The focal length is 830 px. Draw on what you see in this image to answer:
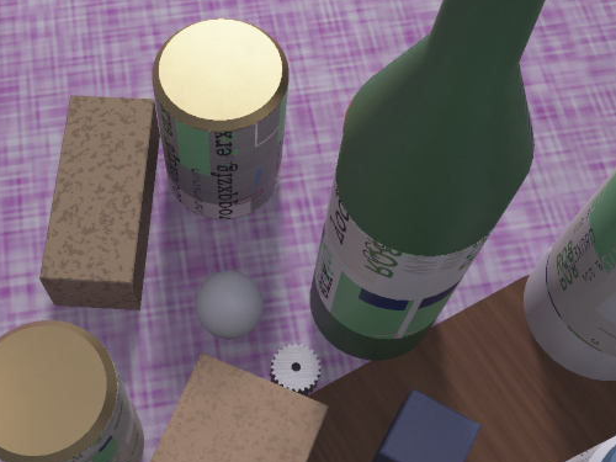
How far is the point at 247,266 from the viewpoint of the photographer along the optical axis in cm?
51.4

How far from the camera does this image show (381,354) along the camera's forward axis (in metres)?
0.48

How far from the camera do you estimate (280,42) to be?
0.59 m

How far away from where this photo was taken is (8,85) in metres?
0.56

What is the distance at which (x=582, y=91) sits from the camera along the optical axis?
23.22 inches

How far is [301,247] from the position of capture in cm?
52.2

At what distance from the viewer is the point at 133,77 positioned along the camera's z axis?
570mm

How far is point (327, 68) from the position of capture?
58.4cm

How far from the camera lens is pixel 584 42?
1.997ft
